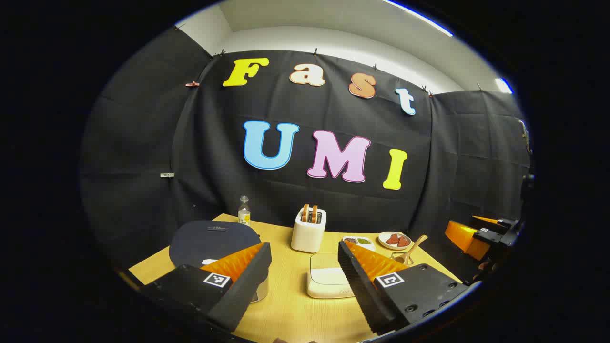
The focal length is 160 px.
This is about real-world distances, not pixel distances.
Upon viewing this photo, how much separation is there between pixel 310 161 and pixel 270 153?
228 millimetres

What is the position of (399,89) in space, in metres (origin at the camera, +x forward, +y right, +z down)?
(0.737, 0.646, -0.654)

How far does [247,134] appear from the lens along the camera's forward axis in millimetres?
822

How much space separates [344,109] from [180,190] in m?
1.186

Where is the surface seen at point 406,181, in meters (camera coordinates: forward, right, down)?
(0.753, 0.598, 0.050)

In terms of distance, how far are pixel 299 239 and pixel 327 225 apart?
13.06 inches

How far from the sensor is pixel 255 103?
0.808m

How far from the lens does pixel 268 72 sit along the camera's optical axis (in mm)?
789

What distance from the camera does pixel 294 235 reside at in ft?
1.833

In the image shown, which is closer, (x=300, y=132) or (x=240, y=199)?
(x=240, y=199)

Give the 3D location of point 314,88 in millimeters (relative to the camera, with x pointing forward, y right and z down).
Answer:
(805, 59, -597)

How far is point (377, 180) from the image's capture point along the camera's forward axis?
80.4cm

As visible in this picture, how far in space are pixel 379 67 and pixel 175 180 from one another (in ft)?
5.563

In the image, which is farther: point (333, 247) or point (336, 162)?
point (336, 162)

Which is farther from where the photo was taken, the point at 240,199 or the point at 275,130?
the point at 275,130

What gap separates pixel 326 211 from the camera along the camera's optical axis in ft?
2.742

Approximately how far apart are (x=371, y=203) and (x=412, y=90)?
987 millimetres

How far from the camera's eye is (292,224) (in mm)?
836

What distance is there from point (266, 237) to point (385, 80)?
1.318 meters

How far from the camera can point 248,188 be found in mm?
829

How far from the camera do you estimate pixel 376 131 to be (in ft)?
2.574
